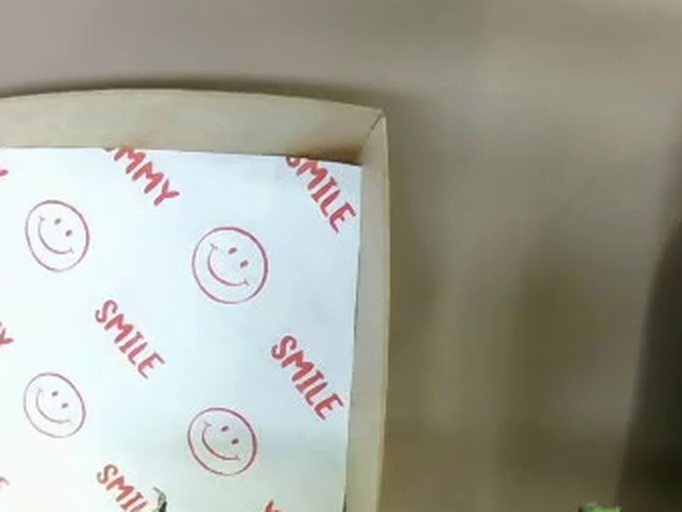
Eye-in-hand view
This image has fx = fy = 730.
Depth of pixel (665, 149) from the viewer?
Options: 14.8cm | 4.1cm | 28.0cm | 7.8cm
14.8cm
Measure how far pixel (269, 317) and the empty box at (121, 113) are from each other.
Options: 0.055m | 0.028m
0.055m
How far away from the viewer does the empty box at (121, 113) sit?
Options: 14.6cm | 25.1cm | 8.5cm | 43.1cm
14.6cm
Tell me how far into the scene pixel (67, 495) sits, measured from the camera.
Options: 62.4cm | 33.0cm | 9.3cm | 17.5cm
17.5cm
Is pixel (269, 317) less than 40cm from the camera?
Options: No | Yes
Yes
